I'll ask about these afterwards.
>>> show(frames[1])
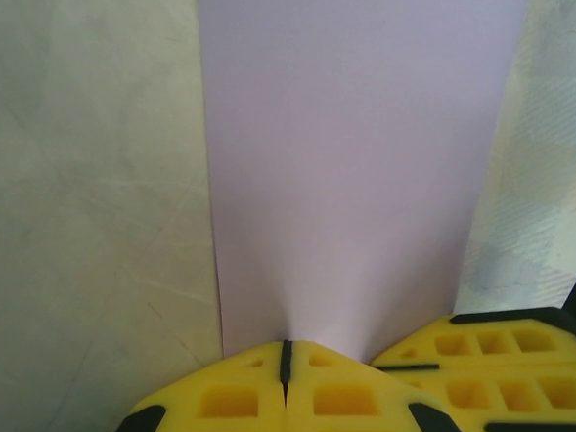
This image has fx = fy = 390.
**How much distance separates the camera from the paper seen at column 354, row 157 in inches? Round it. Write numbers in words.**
three inches

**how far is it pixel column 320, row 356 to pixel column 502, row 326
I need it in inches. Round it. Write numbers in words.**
three inches

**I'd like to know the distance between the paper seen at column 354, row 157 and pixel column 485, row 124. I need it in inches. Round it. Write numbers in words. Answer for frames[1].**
two inches

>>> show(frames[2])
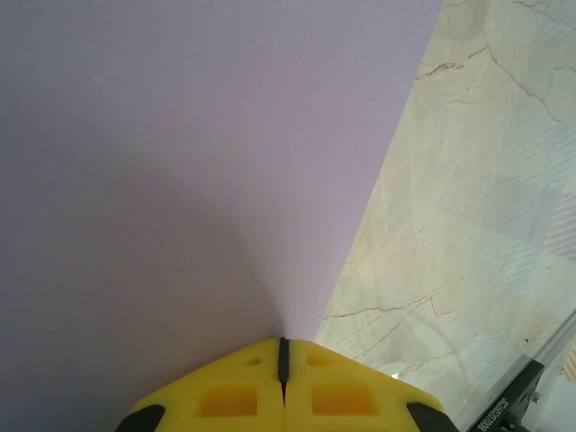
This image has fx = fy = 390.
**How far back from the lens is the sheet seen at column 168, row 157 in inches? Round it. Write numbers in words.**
two inches

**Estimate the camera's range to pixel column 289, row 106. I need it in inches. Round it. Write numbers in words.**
three inches

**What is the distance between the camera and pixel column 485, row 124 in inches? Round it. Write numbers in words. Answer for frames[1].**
four inches

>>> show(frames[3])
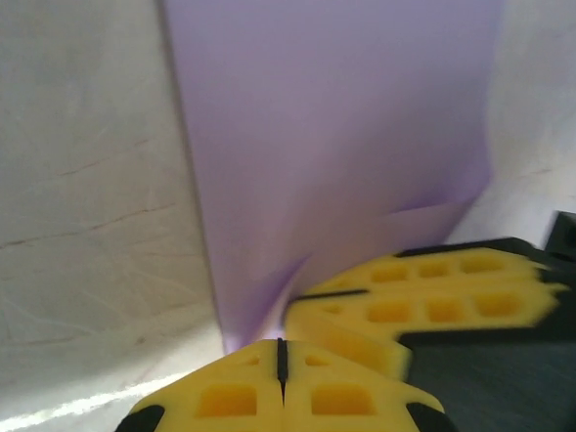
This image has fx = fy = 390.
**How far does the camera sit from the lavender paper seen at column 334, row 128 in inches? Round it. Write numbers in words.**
four inches

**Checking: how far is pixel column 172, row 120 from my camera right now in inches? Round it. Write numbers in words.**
three inches

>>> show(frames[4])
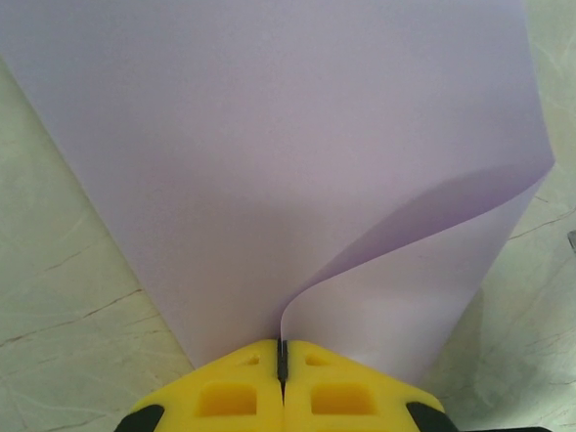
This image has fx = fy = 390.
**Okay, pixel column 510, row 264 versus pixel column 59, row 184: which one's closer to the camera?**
pixel column 59, row 184

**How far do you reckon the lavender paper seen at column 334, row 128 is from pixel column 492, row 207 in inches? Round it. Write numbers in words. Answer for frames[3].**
four inches

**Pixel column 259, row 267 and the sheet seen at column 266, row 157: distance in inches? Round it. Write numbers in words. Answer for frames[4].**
one inch

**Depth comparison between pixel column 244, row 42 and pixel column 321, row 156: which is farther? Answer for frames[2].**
pixel column 321, row 156

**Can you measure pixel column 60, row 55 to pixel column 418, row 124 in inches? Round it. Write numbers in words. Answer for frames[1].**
three inches

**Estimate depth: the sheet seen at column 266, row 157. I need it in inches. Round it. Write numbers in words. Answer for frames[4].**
three inches

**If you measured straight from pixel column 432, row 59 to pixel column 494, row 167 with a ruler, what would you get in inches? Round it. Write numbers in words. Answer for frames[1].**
two inches

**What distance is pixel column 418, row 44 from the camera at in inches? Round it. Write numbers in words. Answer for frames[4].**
three inches

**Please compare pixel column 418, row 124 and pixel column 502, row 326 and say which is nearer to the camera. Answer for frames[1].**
pixel column 418, row 124

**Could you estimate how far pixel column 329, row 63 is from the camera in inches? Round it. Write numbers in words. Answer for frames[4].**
three inches

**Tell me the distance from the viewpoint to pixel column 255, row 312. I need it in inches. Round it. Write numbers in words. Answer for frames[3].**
four inches

